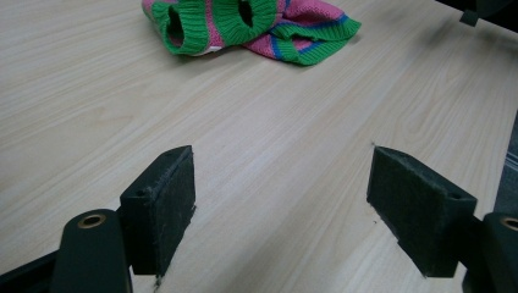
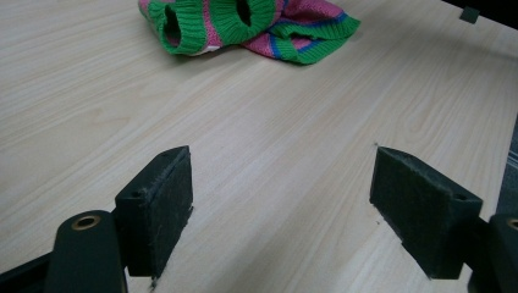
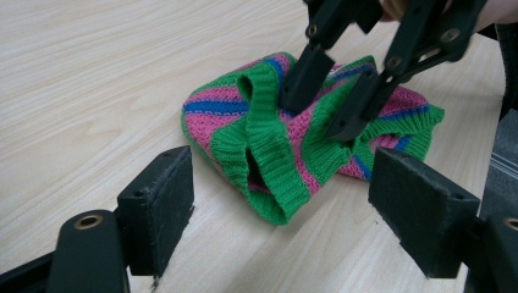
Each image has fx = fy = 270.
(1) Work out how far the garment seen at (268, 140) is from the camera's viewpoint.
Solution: I'd estimate 14.3 centimeters.
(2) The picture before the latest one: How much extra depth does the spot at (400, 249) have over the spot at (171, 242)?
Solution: Around 7.5 centimeters, I think.
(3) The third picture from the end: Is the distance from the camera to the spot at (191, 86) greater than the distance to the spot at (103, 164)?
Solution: Yes
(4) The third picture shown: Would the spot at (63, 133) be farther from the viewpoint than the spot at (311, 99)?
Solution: Yes
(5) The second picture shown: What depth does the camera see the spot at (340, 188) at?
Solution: The depth is 17.4 centimeters.
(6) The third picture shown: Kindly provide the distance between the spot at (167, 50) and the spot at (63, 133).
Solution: Best guess: 12.5 centimeters.
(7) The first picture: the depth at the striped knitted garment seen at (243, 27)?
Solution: 23.4 centimeters, roughly.
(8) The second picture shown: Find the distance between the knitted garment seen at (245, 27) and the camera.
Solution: It's 23.3 centimeters away.
